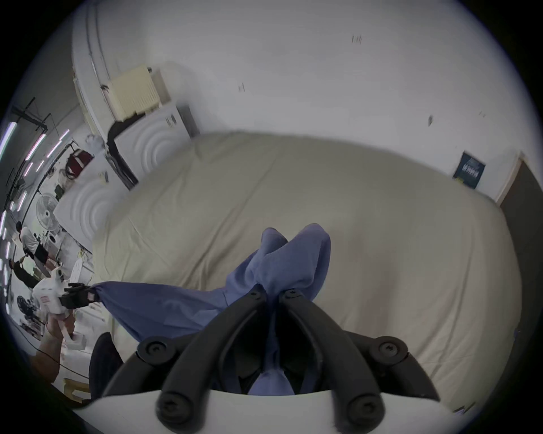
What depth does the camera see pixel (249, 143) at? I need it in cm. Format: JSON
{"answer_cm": 74.3}
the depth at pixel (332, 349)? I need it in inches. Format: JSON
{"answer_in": 1.7}
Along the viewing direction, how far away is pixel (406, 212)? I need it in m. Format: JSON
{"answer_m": 0.341}
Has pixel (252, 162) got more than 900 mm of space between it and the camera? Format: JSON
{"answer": false}
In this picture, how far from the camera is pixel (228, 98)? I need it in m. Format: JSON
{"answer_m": 0.825}
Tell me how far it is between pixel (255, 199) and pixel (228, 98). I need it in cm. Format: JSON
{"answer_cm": 82.8}
